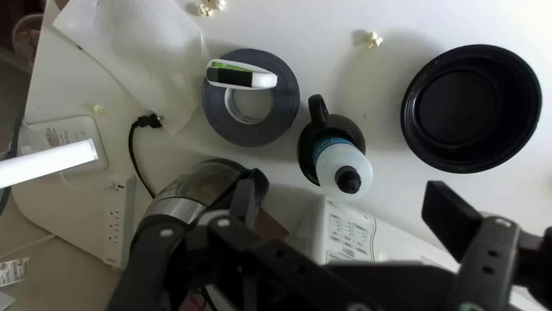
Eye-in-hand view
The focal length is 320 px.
camera-to-pixel x=252, y=50 distance: 0.480 meters
camera range to pixel x=453, y=141: 0.495 meters
pixel x=145, y=99 range from camera: 0.571 meters
camera depth of pixel x=184, y=234: 0.109 meters
viewer distance to pixel x=67, y=31: 0.546 meters
distance camera to pixel x=101, y=77: 0.579 meters
depth of pixel x=377, y=145: 0.530 meters
